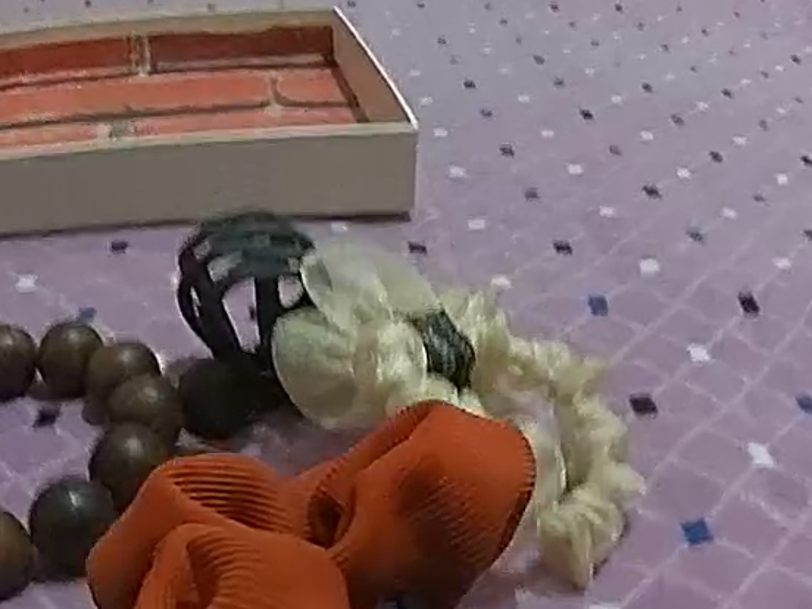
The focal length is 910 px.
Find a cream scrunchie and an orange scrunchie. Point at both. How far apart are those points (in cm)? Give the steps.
Cream scrunchie: pixel (347, 358), depth: about 19.1 cm
Orange scrunchie: pixel (249, 583), depth: about 8.9 cm
Difference across the image: about 3.2 cm
Depth difference = 19.1 - 8.9 = 10.2 cm
Total distance = sqrt(difference across the image^2 + depth difference^2) = sqrt(3.2^2 + 10.2^2) = 10.7 cm
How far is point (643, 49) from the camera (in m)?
0.55
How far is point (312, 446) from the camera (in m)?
0.23
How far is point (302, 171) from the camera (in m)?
0.33
